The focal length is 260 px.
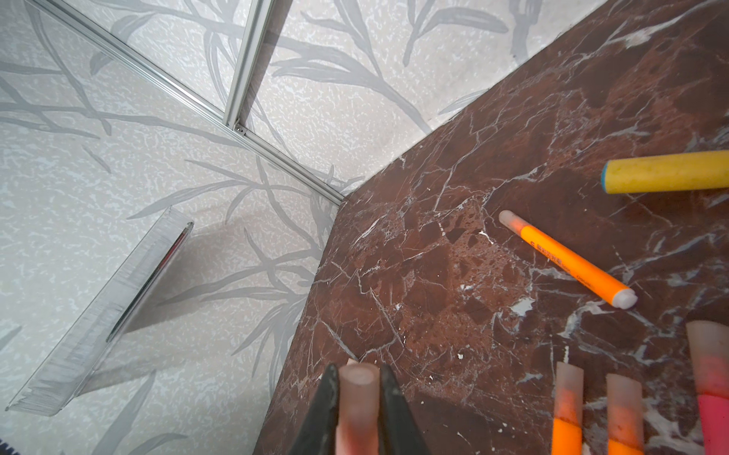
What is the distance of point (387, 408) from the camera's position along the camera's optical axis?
0.07 meters

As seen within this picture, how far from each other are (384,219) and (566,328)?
0.37 metres

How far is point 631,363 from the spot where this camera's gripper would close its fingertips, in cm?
20.3

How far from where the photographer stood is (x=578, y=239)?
229mm

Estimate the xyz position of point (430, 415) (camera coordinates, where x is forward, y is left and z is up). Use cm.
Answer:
(26.4, -7.8, -18.0)

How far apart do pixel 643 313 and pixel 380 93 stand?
0.53 m

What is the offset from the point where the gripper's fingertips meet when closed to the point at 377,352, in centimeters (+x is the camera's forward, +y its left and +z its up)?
(27.8, -3.4, -11.8)

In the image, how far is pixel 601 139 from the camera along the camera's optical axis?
9.92 inches

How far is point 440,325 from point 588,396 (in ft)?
0.46

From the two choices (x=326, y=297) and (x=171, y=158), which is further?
(x=171, y=158)

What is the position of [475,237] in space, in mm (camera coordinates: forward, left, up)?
(323, -152, -10)

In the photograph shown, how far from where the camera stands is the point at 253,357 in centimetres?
64.8

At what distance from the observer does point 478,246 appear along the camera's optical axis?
12.32 inches

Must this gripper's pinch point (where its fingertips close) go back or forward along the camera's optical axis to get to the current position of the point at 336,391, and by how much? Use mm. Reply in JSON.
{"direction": "back", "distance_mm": 17}

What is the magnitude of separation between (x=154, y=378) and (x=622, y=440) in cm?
72.1

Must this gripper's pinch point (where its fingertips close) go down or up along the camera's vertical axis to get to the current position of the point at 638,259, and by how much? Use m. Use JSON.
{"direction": "up", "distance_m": 0.029}

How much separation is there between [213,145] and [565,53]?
2.561ft

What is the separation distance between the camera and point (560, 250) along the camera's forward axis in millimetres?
224

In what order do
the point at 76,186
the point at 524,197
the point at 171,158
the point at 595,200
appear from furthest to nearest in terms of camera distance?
the point at 171,158 > the point at 76,186 > the point at 524,197 > the point at 595,200

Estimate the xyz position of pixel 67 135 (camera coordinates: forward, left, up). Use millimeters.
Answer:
(558, 628, 194)

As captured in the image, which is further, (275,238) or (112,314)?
(275,238)

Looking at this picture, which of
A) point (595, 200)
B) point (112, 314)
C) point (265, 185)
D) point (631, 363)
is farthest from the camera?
point (265, 185)

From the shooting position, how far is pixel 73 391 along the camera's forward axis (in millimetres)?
417

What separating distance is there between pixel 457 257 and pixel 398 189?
0.25 m

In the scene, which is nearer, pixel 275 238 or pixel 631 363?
pixel 631 363

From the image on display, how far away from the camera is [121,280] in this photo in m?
0.46

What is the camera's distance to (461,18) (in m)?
0.42
